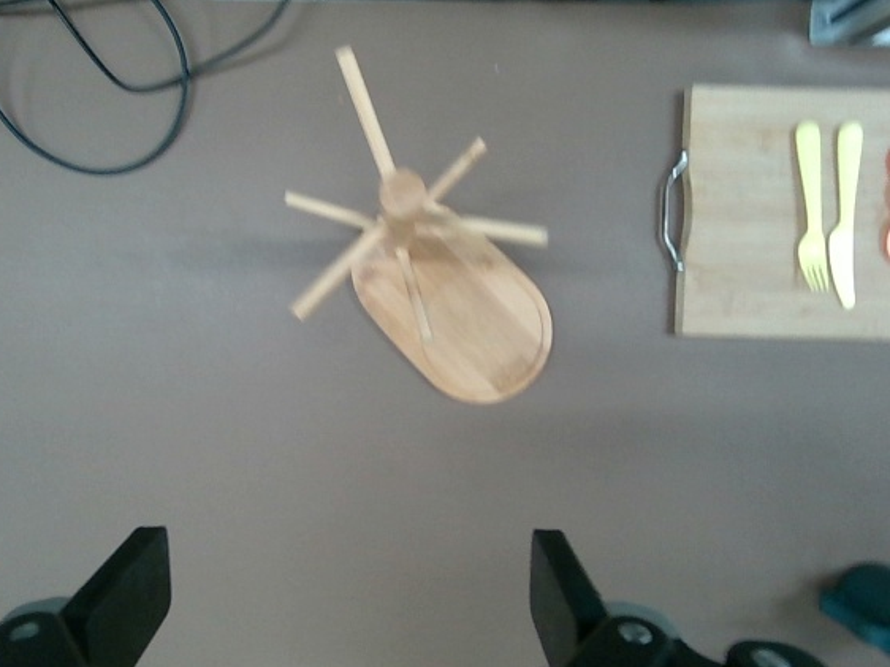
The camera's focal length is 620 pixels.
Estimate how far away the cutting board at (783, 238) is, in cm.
59.5
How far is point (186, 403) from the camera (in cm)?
61.0
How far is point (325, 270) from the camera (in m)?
0.605
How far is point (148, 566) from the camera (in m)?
0.137
